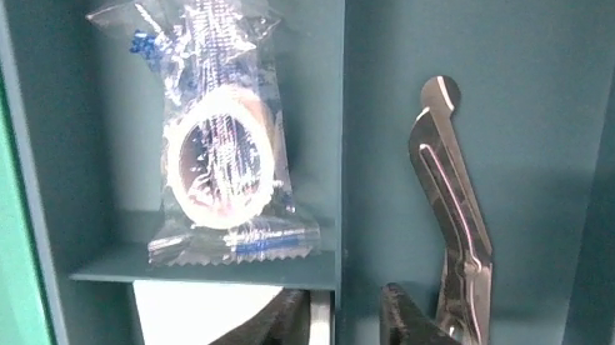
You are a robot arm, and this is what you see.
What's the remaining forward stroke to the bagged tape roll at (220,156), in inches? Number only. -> 0.4
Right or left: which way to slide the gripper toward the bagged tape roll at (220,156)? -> left
